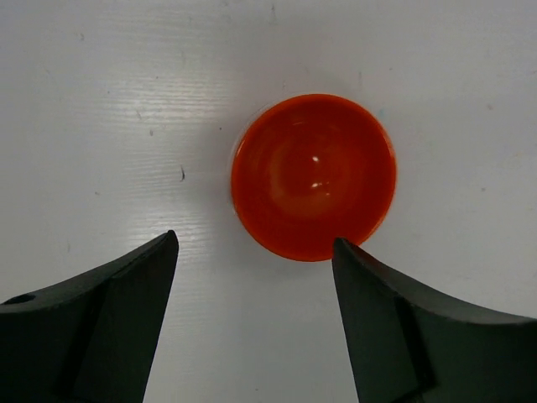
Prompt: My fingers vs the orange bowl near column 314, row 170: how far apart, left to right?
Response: right: 1.6 in

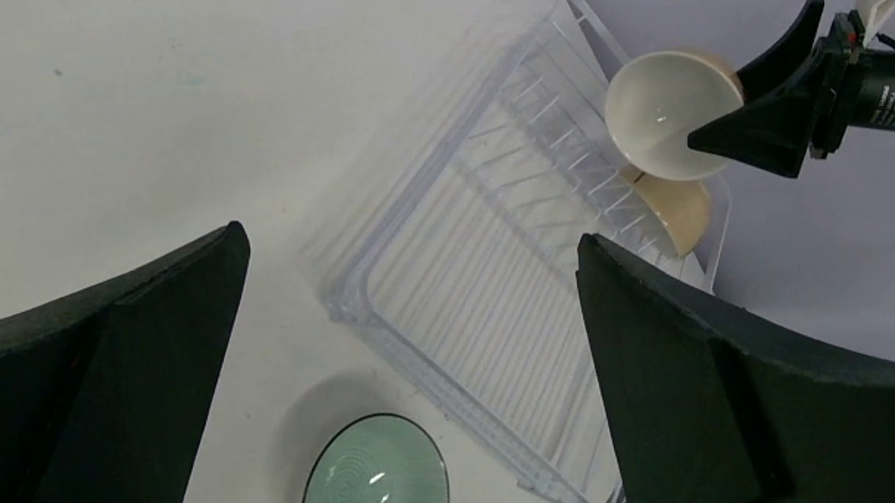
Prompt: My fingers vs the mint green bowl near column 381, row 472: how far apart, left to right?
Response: left: 1.3 in

